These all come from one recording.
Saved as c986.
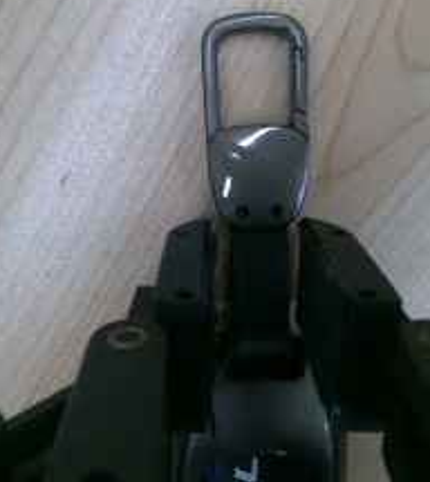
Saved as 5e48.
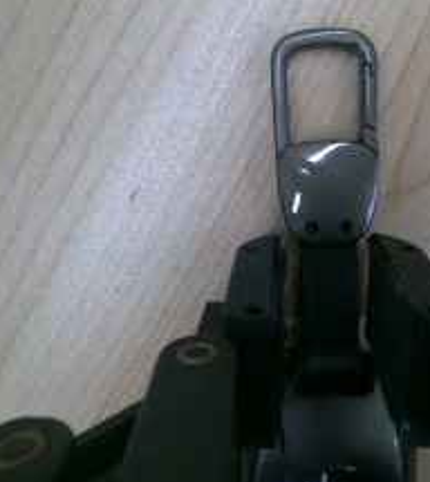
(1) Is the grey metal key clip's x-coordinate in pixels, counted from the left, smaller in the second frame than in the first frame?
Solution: no
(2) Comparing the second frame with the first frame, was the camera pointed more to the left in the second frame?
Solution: yes
